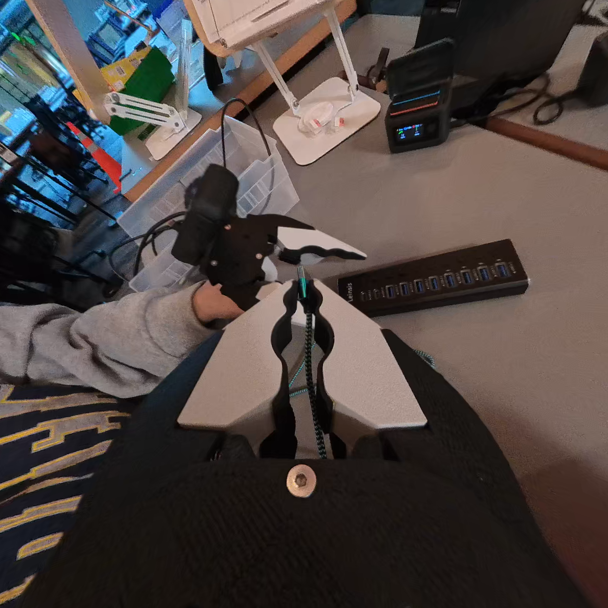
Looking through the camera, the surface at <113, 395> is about 32 cm away.
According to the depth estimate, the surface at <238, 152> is 50 cm from the camera.
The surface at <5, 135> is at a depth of 380 cm.
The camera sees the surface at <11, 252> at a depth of 189 cm.
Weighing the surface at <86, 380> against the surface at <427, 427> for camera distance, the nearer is the surface at <427, 427>.
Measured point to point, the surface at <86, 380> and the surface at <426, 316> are 39 cm apart.
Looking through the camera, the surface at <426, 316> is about 26 cm away.
